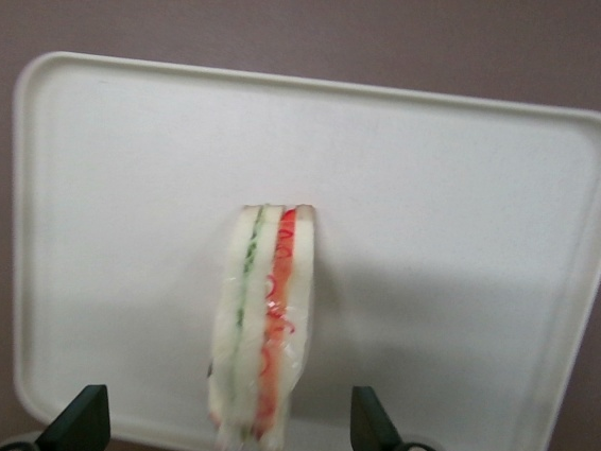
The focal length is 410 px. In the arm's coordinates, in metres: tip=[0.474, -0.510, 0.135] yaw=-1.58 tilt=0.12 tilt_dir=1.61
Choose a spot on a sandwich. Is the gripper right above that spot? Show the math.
Sandwich: at (262, 329)
Where the gripper would land: (251, 347)
Gap right in the picture ≈ 0.006 m
Gap up in the picture ≈ 0.009 m
Picture right, in the arm's axes = (cos(yaw), sin(yaw)) = (cos(-1.58), sin(-1.58)) = (-0.009, -1.000)
Picture up, in the arm's axes = (-sin(yaw), cos(yaw)) = (1.000, -0.009)
Move = gap right · picture right + gap up · picture up = 0.006 · (-0.009, -1.000) + 0.009 · (1.000, -0.009) = (0.009, -0.006) m
Goal = tip + move = (0.474, -0.510) + (0.009, -0.006) = (0.483, -0.516) m
Distance to move = √(0.009² + (-0.006)²) = 0.011 m
Lined up (within 0.02 m)? 0.011 < 0.02, so yes
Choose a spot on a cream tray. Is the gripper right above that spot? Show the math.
Cream tray: at (112, 212)
Where the gripper would land: (251, 347)
Gap right in the picture ≈ -0.108 m
Gap up in the picture ≈ 0.064 m
Picture right, in the arm's axes = (cos(yaw), sin(yaw)) = (cos(-1.58), sin(-1.58)) = (-0.009, -1.000)
Picture up, in the arm's axes = (-sin(yaw), cos(yaw)) = (1.000, -0.009)
Move = gap right · picture right + gap up · picture up = -0.108 · (-0.009, -1.000) + 0.064 · (1.000, -0.009) = (0.065, 0.107) m
Goal = tip + move = (0.474, -0.510) + (0.065, 0.107) = (0.539, -0.403) m
Distance to move = √(0.065² + 0.107²) = 0.125 m
Lined up (within 0.02 m)? 0.125 ≥ 0.02, so no
